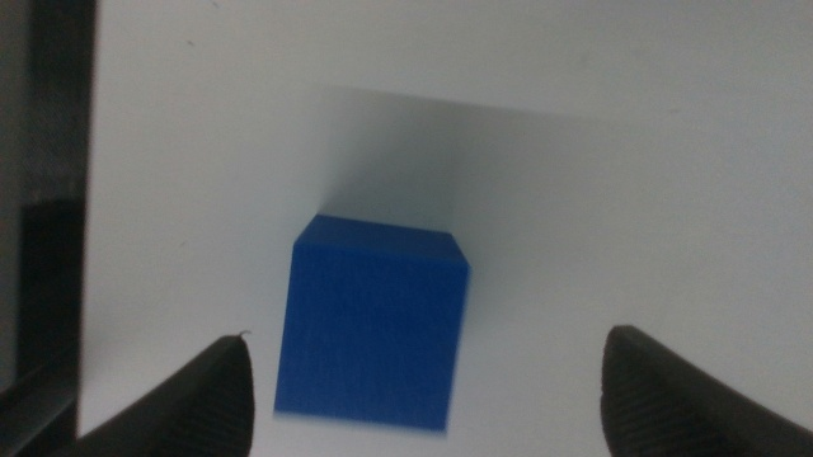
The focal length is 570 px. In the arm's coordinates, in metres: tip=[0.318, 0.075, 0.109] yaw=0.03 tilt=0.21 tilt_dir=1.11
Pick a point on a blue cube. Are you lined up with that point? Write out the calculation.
Blue cube: pixel (375, 323)
Going straight down, the gripper lands at: (404, 306)
Error right in the image ≈ -0.008 m
Error up in the image ≈ -0.004 m
Image right, in the arm's axes = (cos(yaw), sin(yaw)) = (cos(0.03), sin(0.03)) = (1.000, 0.030)
Image up, in the arm's axes = (-sin(yaw), cos(yaw)) = (-0.030, 1.000)
Move = error right · image right + error up · image up = -0.008 · (1.000, 0.030) + (-0.004) · (-0.030, 1.000) = (-0.008, -0.004) m
Target = tip + move = (0.318, 0.075) + (-0.008, -0.004) = (0.310, 0.071) m
Distance to move = √((-0.008)² + (-0.004)²) = 0.009 m
Lined up (within 0.02 m)? 0.009 < 0.02, so yes
